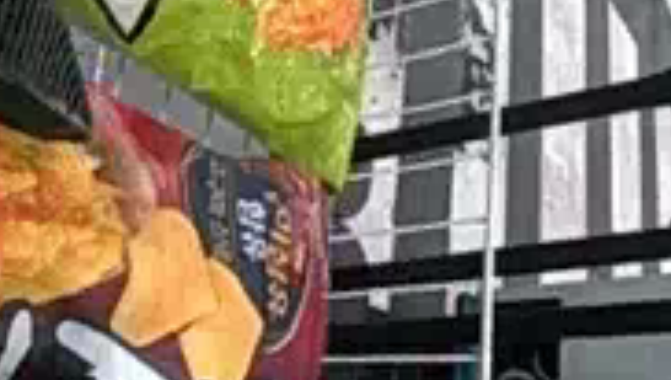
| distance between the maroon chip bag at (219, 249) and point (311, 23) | 0.096 metres |
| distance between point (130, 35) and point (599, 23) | 4.145 metres |
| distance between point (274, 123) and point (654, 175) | 5.085 metres |
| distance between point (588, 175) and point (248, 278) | 3.798 metres |
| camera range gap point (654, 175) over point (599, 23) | 0.891 metres |
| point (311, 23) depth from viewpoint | 0.288 metres |
